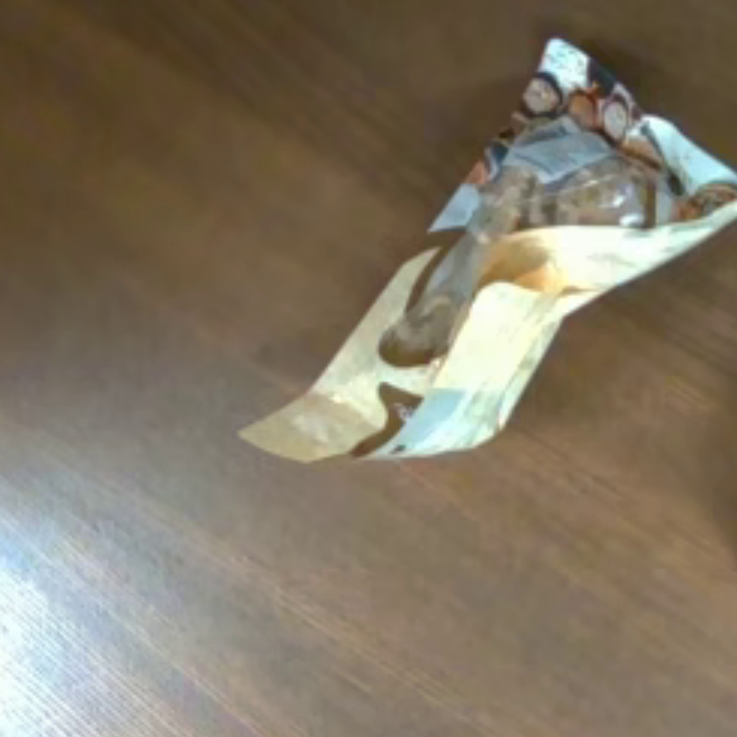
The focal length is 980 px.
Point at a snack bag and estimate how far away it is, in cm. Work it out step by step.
Location: (597, 194)
Opposite edges: (393, 454), (656, 118)
Size in pixels = sqrt((656 - 393)^2 + (454 - 118)^2) = 427 px
Real size: about 16.7 cm
Depth = focal length * real size / size in pixels = 980 * 16.7 / 427 = 38.3 cm
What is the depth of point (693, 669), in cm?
39.8
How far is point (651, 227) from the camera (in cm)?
35.5
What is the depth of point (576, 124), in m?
0.42
